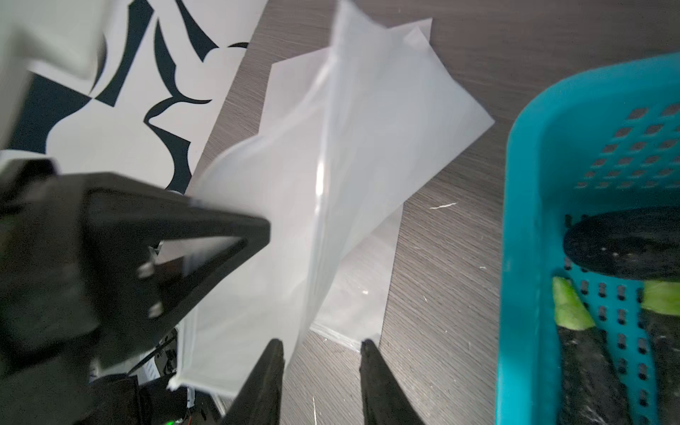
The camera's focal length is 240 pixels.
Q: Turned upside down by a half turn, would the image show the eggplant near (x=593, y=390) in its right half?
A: No
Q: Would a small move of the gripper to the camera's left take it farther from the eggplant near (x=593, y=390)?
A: Yes
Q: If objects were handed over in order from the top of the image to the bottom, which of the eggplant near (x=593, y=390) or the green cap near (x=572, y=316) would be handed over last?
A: The eggplant
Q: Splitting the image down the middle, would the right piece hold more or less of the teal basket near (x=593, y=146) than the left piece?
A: More
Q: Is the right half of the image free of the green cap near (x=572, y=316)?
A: No
